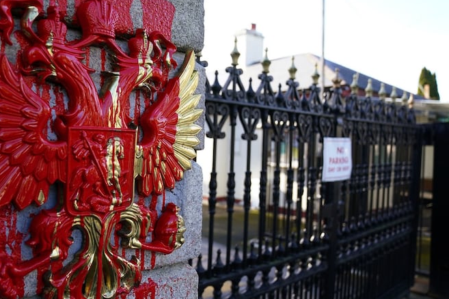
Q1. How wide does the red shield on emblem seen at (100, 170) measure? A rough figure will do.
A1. 0.2 m

